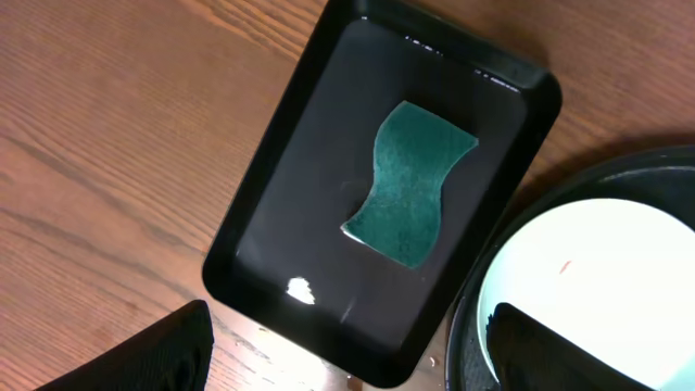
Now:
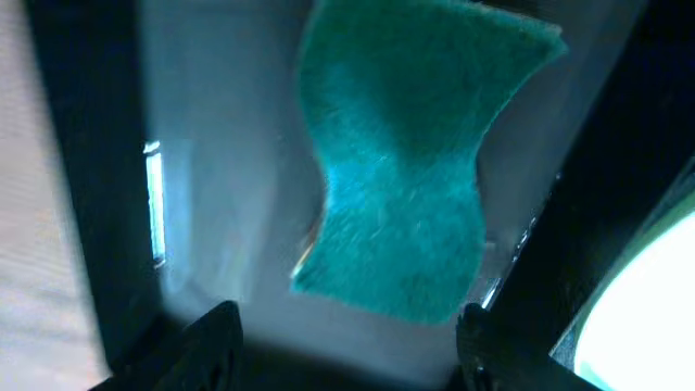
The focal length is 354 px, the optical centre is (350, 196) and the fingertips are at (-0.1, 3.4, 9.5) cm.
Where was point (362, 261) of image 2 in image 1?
[382, 218]
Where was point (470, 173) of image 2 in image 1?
[439, 191]
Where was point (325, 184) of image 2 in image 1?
[374, 181]
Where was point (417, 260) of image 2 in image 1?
[409, 223]
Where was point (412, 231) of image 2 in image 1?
[410, 207]
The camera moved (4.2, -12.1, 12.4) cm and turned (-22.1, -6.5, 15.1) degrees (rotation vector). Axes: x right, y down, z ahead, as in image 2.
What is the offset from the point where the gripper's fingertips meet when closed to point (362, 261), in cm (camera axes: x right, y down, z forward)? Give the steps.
Same point in image 1: (382, 218)
Lens distortion: small
With the camera's turn undone = (382, 218) rotated by (22.1, 6.5, -15.1) degrees = (412, 62)
Parallax in y = 62 - 261 = -199 px
Pixels from centre = 62 - 196 = -134 px
Depth = (focal length · move down - pixels from centre · move ahead) / parallax = (354 · (-12.1) - (-134) · 12.4) / (-199) = (-4283.4 - (-1661.6)) / (-199) = -2621.8 / (-199) = 13.2 cm
Right of the camera = (x - centre x) · depth / focal length = (362 - 350) · 13.2 / 354 = 0.4 cm
Down from the camera = (y - centre y) · depth / focal length = (261 - 196) · 13.2 / 354 = 2.4 cm
From the fingertips = (right, down, depth) - fingertips = (0.4, 2.4, 13.2) - (-0.1, 3.4, 9.5) = (0.5, -1.0, 3.7) cm
Would the fingertips close on that exact spot? no
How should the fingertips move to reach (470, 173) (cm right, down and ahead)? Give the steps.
Same point in image 1: (439, 191)
Lens distortion: small
With the camera's turn undone = (439, 191) rotated by (22.1, 6.5, -15.1) degrees = (470, 11)
Parallax in y = 11 - 173 = -162 px
Pixels from centre = 11 - 196 = -185 px
Depth = (focal length · move down - pixels from centre · move ahead) / parallax = (354 · (-12.1) - (-185) · 12.4) / (-162) = (-4283.4 - (-2294)) / (-162) = -1989.4 / (-162) = 12.3 cm
Right of the camera = (x - centre x) · depth / focal length = (470 - 350) · 12.3 / 354 = 4.2 cm
Down from the camera = (y - centre y) · depth / focal length = (173 - 196) · 12.3 / 354 = -0.8 cm
From the fingertips = (right, down, depth) - fingertips = (4.2, -0.8, 12.3) - (-0.1, 3.4, 9.5) = (4.3, -4.2, 2.8) cm
Would the fingertips close on that exact spot? no
